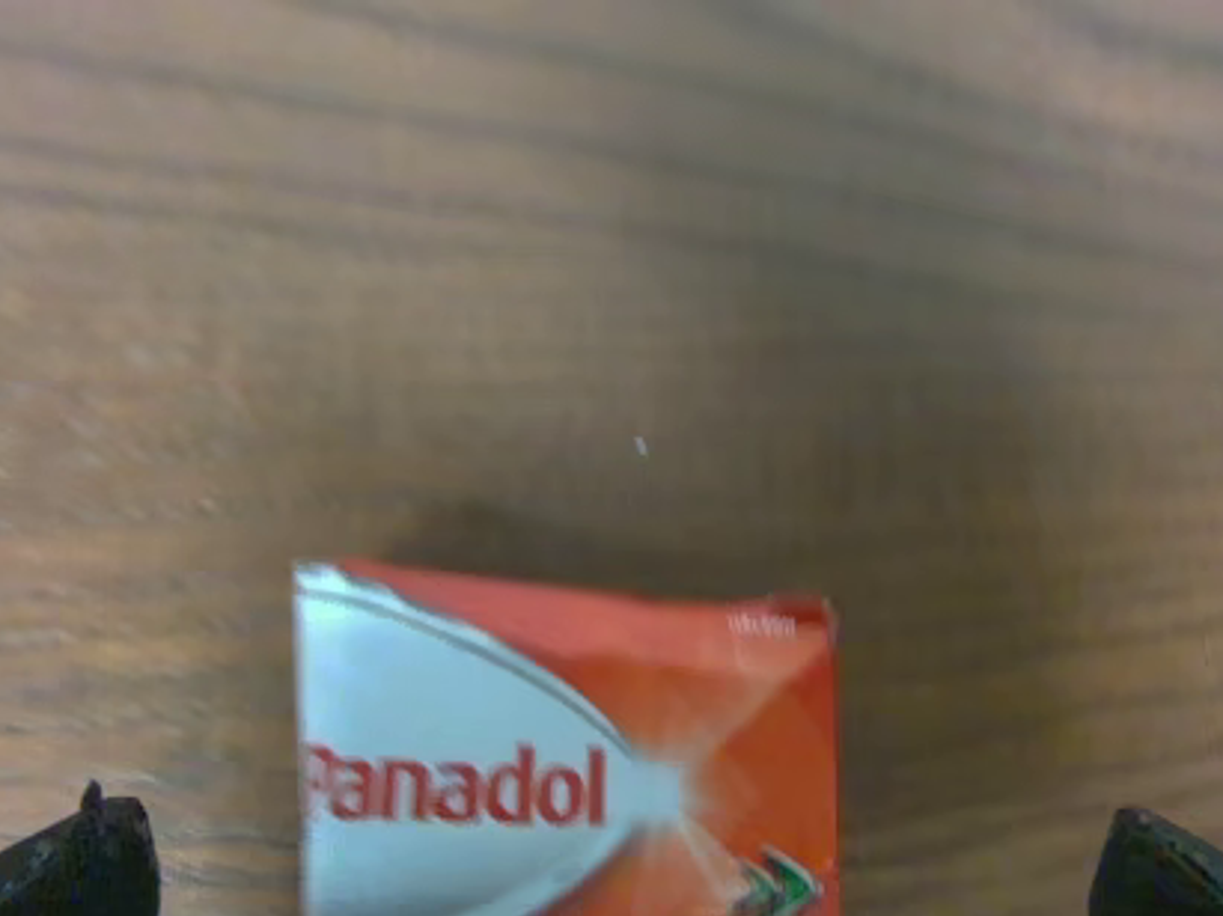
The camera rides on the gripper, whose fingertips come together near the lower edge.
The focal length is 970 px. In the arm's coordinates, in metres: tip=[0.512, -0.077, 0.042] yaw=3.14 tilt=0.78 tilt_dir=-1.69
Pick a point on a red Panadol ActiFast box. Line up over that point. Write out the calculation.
Red Panadol ActiFast box: pixel (566, 819)
Going straight down, the gripper lands at: (603, 884)
Offset right in the image ≈ -0.004 m
Offset up in the image ≈ 0.007 m
Image right, in the arm's axes = (cos(yaw), sin(yaw)) = (cos(3.14), sin(3.14)) = (-1.000, 0.002)
Image up, in the arm's axes = (-sin(yaw), cos(yaw)) = (-0.002, -1.000)
Move = offset right × image right + offset up × image up = -0.004 × (-1.000, 0.002) + 0.007 × (-0.002, -1.000) = (0.004, -0.007) m
New position = tip + move = (0.512, -0.077) + (0.004, -0.007) = (0.516, -0.084) m
Length of the move = √(0.004² + (-0.007)²) = 0.008 m
Lined up to begin with (within 0.02 m)? 0.008 < 0.02, so yes
